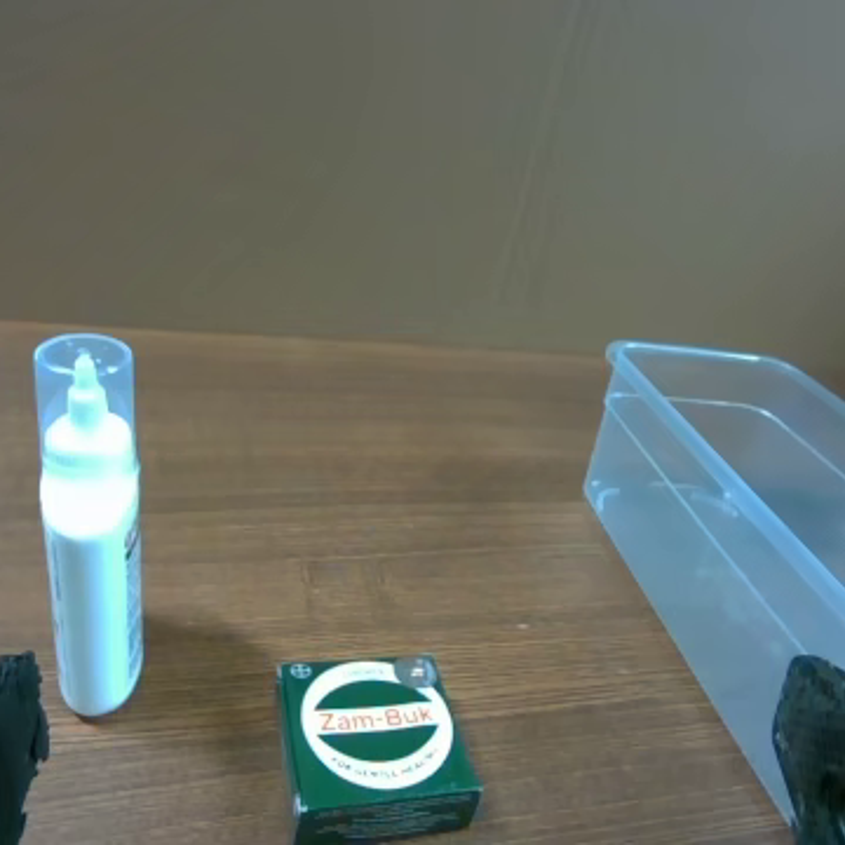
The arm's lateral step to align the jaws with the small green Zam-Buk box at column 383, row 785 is 1.0 cm to the left.
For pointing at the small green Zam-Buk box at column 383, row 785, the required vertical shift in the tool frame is down.
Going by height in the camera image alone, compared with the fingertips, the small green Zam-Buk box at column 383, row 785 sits lower.
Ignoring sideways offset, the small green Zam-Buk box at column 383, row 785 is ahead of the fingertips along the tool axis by 10.6 cm.
